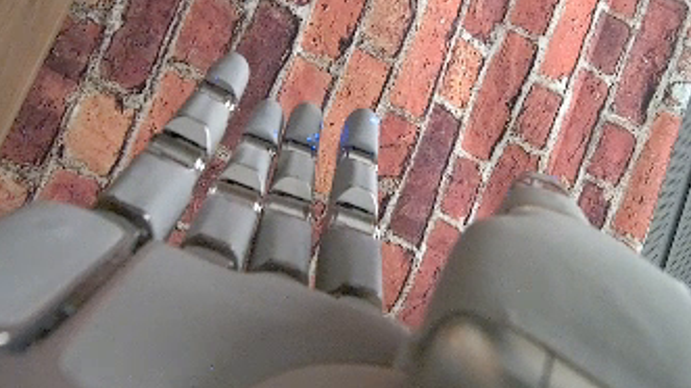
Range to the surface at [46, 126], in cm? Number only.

52.1

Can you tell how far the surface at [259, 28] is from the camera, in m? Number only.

0.584

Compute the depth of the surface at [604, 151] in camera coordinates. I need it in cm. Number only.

73.5

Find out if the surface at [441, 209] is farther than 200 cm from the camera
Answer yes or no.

no

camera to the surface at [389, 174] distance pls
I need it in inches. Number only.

25.7

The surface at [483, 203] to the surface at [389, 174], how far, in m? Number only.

0.156

